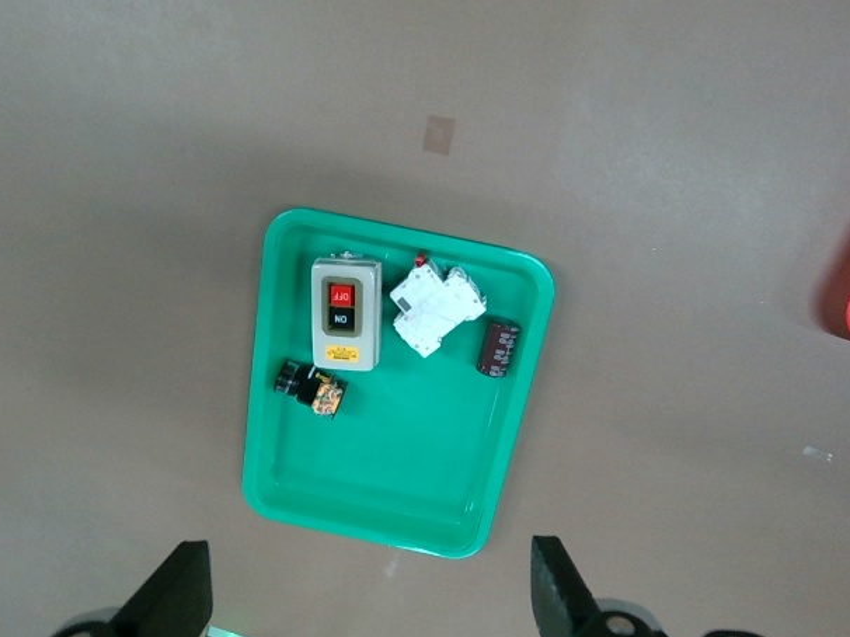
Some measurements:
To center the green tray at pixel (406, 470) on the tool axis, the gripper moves 0.7 cm to the right and 11.0 cm down.
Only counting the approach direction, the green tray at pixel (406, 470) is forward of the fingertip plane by 40.7 cm.
